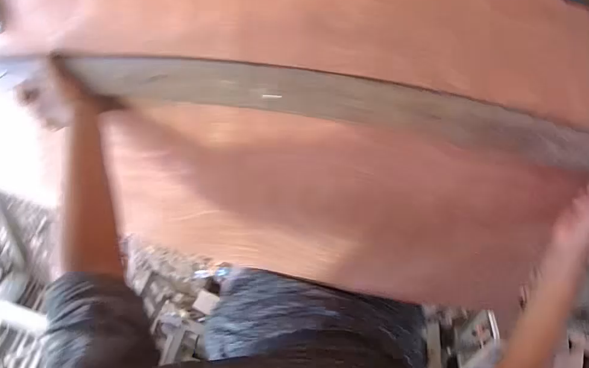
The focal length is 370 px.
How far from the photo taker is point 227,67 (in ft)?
1.328

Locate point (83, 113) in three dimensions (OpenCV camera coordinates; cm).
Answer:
(-27.8, -9.4, 42.6)

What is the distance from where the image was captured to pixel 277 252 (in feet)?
1.808

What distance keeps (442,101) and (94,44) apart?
0.430 meters

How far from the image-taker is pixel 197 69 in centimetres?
41.1

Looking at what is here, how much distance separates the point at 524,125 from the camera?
35.5cm

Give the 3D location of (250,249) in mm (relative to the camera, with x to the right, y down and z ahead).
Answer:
(-68, 101, 564)

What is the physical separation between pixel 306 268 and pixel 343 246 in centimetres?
7.3

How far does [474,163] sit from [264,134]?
10.08 inches

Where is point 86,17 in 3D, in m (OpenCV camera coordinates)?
(-0.273, -0.218, 0.393)

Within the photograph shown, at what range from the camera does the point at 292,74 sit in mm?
395

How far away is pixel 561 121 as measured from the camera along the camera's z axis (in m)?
0.338

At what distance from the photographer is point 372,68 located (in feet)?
1.210

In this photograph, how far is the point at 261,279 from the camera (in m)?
0.578

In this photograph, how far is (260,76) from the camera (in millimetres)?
403
